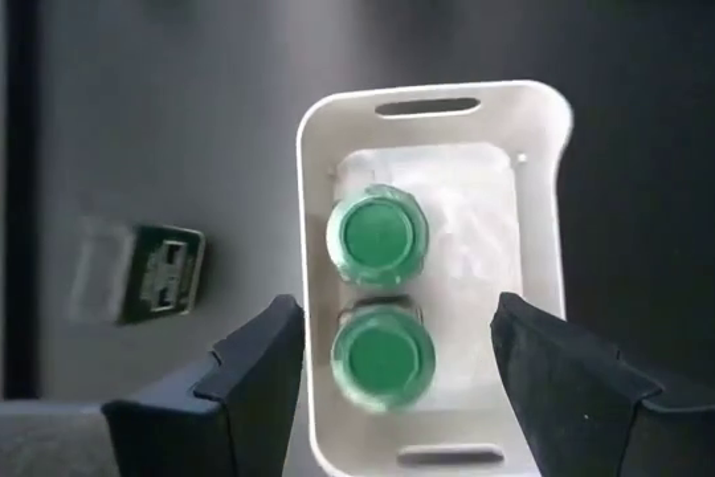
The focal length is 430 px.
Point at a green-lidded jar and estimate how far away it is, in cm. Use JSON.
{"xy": [378, 220], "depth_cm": 18.7}
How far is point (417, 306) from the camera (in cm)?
28.9
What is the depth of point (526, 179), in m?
0.269
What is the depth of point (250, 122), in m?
0.309
